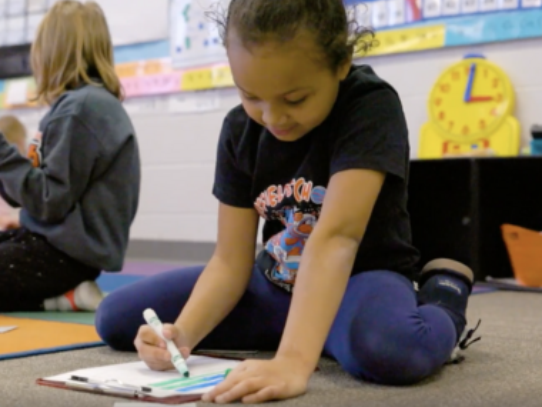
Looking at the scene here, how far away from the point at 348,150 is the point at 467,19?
1999 millimetres

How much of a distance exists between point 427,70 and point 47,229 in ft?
5.44

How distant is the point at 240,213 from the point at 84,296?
772mm

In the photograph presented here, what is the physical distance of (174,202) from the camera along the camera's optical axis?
371cm

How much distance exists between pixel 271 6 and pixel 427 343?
45 cm

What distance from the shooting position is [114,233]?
1.91 m

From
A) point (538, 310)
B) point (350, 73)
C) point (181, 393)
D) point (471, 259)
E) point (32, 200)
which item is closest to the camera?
point (181, 393)

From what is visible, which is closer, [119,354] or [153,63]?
[119,354]

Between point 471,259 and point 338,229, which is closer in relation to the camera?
point 338,229

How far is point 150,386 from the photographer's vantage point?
1.05m

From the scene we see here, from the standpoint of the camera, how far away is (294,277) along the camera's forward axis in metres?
1.30

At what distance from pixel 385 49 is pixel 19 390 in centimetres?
234

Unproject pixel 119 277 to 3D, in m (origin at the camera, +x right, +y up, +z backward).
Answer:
(-0.47, -0.23, -2.79)

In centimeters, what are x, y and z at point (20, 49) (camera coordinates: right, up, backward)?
(-117, 72, -419)

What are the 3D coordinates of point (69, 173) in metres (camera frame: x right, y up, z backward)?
(-0.40, 0.06, -1.80)

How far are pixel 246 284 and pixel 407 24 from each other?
203cm

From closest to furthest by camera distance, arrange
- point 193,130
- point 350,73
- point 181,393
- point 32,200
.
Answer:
point 181,393
point 350,73
point 32,200
point 193,130

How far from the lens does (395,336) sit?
112cm

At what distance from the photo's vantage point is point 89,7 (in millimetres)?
1923

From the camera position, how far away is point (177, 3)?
3642mm

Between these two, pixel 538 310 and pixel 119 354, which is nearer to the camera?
pixel 119 354

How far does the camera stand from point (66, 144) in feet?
5.88

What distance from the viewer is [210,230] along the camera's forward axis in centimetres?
356
